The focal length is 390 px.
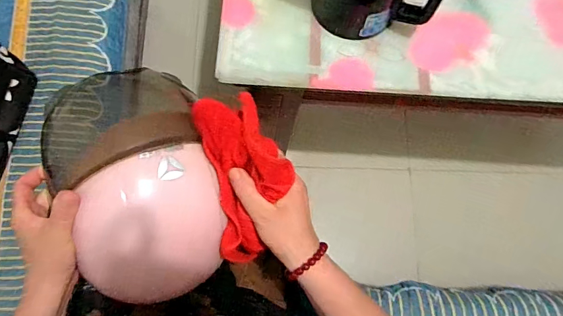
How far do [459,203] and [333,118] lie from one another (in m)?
0.560

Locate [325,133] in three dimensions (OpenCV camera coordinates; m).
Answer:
(0.125, -0.070, 1.179)

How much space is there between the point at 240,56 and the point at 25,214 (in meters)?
0.374

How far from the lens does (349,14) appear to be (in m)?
0.604

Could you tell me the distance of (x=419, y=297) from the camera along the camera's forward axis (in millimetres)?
605

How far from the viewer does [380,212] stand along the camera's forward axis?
3.670 ft

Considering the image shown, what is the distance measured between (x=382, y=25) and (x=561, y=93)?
0.285 metres

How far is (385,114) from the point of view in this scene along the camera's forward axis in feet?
3.681

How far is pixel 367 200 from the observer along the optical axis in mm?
1142

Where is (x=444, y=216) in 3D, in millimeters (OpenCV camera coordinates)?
(549, 201, 1387)

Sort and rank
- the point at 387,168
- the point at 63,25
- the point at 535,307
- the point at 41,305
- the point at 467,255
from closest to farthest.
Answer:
the point at 41,305 < the point at 535,307 < the point at 63,25 < the point at 387,168 < the point at 467,255

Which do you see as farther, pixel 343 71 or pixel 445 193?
pixel 445 193

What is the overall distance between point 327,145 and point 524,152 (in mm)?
598

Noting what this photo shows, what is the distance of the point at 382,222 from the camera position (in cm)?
111.4

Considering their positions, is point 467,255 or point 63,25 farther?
point 467,255

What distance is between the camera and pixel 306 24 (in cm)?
63.9

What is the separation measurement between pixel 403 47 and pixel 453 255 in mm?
978

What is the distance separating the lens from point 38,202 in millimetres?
387

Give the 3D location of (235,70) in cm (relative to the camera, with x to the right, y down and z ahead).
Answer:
(-7.4, -13.5, 60.0)

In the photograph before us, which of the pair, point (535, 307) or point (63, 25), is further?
point (63, 25)

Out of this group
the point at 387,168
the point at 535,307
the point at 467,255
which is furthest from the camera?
the point at 467,255

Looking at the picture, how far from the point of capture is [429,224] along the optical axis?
1.406 metres

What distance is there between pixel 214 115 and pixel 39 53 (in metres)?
0.474
